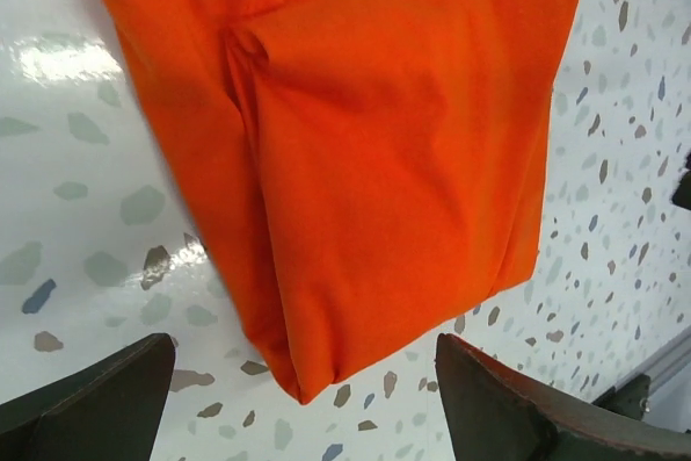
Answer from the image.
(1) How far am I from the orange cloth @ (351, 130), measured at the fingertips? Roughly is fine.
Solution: 0.10 meters
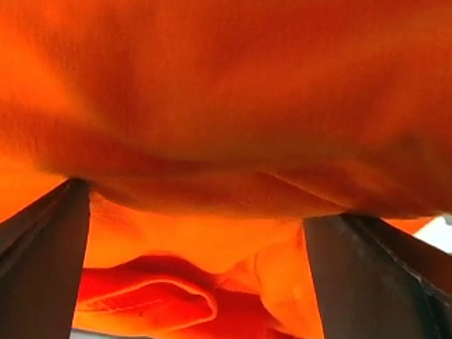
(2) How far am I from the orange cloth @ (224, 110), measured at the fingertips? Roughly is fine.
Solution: 0.06 meters
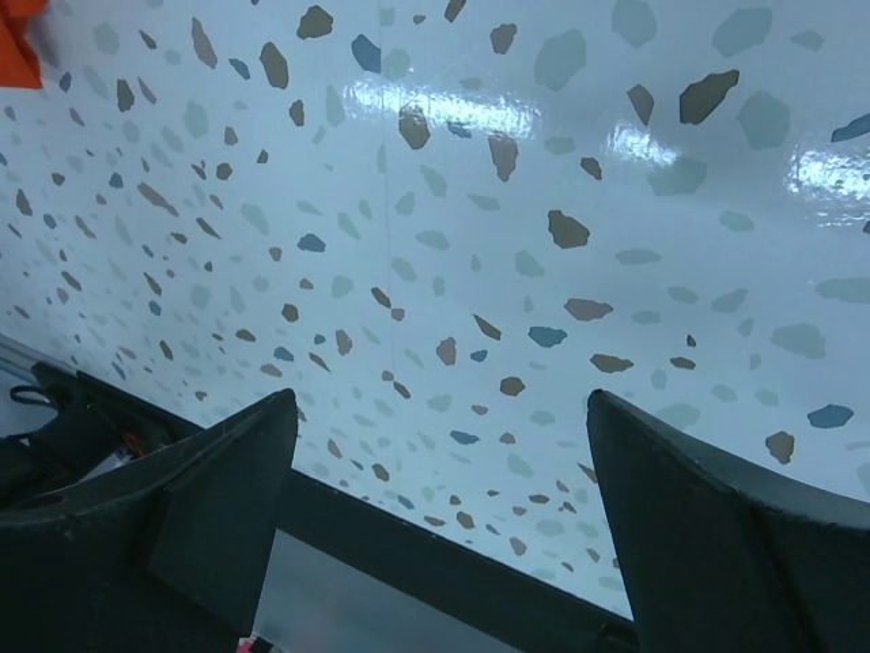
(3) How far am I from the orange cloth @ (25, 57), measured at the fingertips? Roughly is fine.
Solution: 0.31 meters
